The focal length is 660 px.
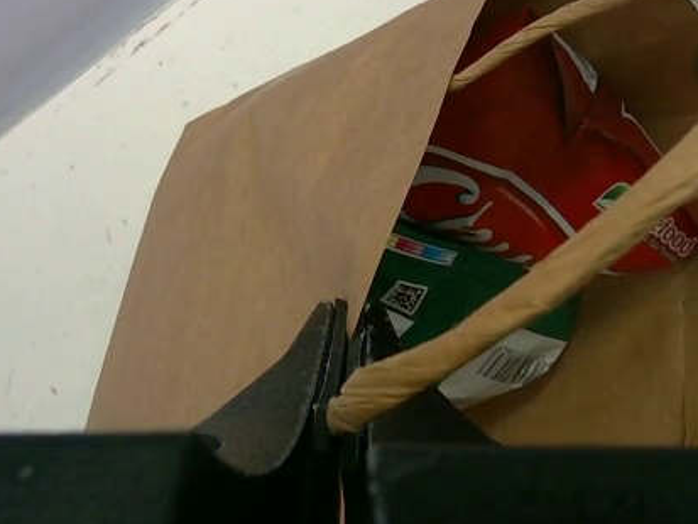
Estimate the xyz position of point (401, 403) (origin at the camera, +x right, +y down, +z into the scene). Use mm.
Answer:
(8, 20, 97)

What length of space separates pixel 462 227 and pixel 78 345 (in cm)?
35.3

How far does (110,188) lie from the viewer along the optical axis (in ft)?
1.75

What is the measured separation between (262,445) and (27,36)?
597 mm

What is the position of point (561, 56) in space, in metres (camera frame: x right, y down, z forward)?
(0.072, -0.070, 0.217)

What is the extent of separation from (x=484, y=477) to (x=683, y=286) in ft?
1.03

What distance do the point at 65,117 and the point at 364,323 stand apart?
20.42 inches

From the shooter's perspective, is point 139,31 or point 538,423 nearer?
point 538,423

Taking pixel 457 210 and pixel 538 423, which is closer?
pixel 457 210

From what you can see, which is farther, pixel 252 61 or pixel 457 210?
pixel 252 61

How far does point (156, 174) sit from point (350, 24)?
0.657ft

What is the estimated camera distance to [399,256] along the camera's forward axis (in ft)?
0.82

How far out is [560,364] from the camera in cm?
33.2

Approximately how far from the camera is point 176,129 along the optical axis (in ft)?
1.77

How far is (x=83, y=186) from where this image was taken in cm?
54.1

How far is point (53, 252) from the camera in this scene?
0.53m

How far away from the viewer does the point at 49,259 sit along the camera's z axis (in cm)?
52.4

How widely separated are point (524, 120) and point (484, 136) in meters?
0.02

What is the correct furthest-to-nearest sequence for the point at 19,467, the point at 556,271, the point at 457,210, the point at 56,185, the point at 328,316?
the point at 56,185, the point at 457,210, the point at 328,316, the point at 556,271, the point at 19,467

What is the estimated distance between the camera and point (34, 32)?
0.57m

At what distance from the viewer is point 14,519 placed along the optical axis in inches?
1.30

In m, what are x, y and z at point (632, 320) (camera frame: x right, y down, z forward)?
(0.140, 0.029, 0.318)

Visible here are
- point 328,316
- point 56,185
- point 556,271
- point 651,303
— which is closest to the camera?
point 556,271
